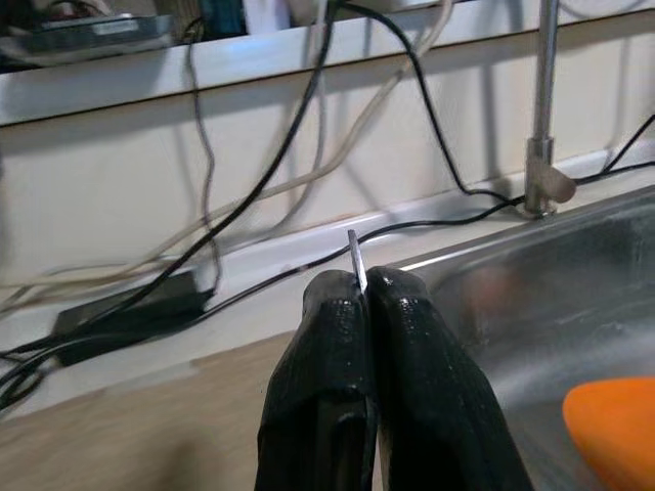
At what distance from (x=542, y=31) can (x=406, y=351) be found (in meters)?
0.458

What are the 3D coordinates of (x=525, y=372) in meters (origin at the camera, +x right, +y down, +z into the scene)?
(0.224, 0.140, 0.478)

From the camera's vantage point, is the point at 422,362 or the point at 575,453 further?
the point at 575,453

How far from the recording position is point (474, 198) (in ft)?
1.665

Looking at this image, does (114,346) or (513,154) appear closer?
(114,346)

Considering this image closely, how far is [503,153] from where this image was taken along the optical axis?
1.689ft

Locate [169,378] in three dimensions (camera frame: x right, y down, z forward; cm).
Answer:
(-12.6, 9.9, 32.0)

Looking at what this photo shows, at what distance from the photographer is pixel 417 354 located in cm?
6.5

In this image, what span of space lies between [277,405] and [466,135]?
1.601ft

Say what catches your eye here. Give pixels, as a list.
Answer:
- fork [355,260]

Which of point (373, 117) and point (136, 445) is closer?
point (136, 445)

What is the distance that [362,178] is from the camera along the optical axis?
0.468m

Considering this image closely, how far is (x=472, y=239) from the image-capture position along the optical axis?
0.454m

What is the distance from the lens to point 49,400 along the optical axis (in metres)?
0.323

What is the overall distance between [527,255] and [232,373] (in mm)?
327

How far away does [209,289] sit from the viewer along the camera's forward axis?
404 millimetres

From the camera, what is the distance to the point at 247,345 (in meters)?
0.344

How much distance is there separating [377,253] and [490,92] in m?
0.232
